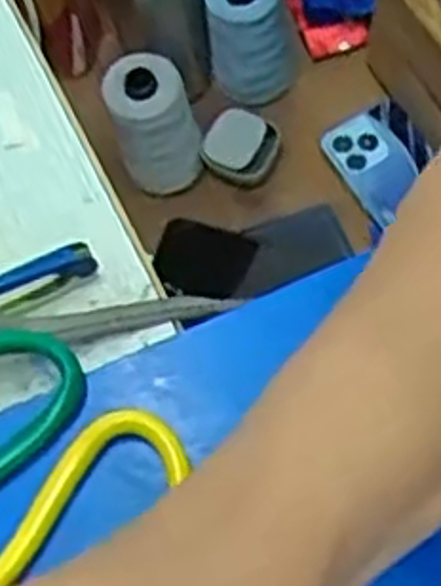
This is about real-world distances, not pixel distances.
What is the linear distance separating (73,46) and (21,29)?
432 millimetres

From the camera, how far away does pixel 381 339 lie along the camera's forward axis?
0.861 feet

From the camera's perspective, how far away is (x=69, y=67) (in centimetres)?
96.2

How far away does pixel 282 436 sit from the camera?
247mm

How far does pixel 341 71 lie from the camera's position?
92.6cm

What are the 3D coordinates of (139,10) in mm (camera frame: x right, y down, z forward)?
(-57, -204, 849)

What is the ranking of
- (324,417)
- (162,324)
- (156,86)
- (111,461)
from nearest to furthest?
1. (324,417)
2. (111,461)
3. (162,324)
4. (156,86)

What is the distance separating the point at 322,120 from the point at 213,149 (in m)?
0.093

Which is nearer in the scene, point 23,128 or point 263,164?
point 23,128

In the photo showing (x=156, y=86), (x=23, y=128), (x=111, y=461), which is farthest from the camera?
(x=156, y=86)

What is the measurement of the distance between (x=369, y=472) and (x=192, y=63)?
0.722 meters

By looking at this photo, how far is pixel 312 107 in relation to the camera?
92.1cm

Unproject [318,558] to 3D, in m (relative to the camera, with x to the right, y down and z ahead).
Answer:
(0.020, 0.055, 0.226)

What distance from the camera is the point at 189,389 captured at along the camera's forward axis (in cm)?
41.8

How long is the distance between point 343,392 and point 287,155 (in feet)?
2.230

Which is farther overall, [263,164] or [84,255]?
[263,164]

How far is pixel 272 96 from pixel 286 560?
76.9cm

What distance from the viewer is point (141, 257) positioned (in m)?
0.467

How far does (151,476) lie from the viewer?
40.8cm

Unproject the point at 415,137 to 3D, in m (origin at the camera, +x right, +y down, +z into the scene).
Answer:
(0.158, -0.125, 0.909)

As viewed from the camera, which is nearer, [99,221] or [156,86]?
[99,221]

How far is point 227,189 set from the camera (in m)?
0.922

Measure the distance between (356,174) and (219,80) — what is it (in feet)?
0.444
